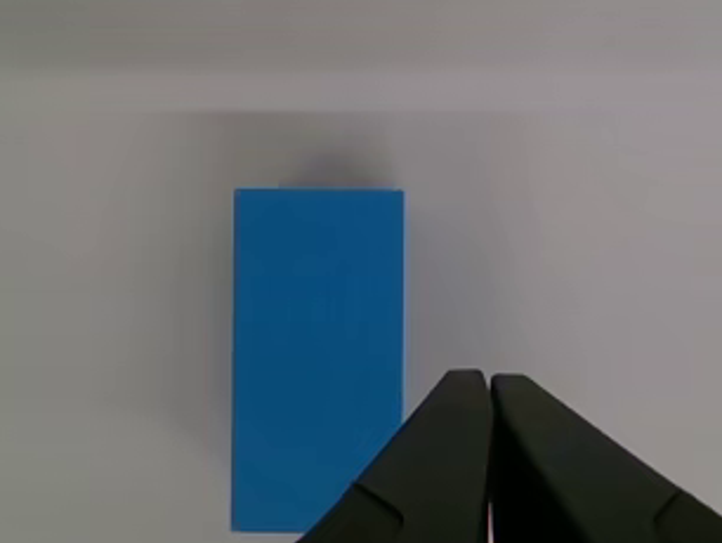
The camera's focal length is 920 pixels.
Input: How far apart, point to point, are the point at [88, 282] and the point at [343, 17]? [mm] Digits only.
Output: 102
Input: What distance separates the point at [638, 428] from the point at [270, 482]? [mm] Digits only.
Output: 103
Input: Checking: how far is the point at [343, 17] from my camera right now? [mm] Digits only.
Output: 253
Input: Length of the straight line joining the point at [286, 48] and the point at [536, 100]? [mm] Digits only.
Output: 71
